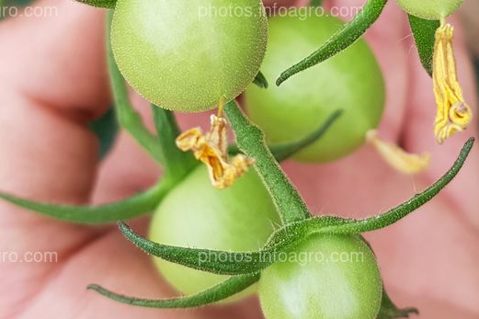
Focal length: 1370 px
The actual distance between the green tomato at column 188, row 27 and the green calyx at column 281, row 237 is close to 3.7 cm.
Judging from the image, the green calyx at column 281, row 237 is about 5.6 cm long.
Seen from the camera, the green calyx at column 281, row 237 lies at a depth of 19.9 cm.
From the lens, the green tomato at column 188, row 27 is about 18.2 cm away.
